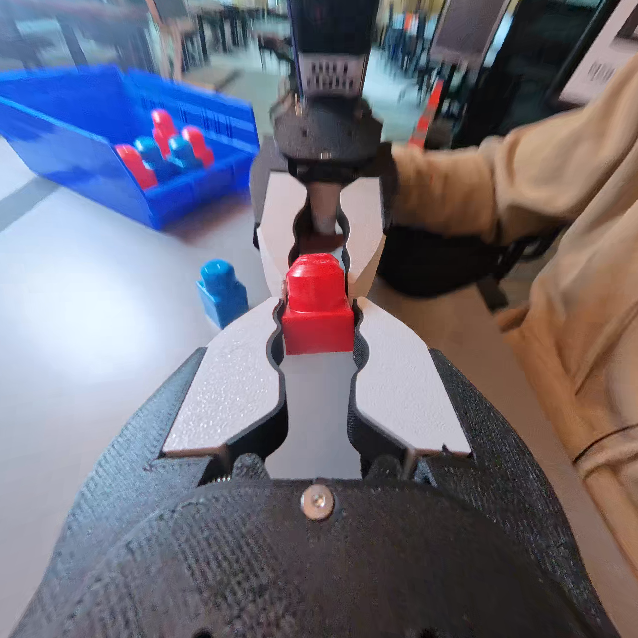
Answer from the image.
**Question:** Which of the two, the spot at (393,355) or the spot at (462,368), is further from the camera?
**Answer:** the spot at (462,368)

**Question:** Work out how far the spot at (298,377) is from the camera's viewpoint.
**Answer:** 229 mm

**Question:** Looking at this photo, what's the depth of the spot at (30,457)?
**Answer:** 172 mm

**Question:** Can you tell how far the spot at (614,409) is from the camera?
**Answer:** 217 mm

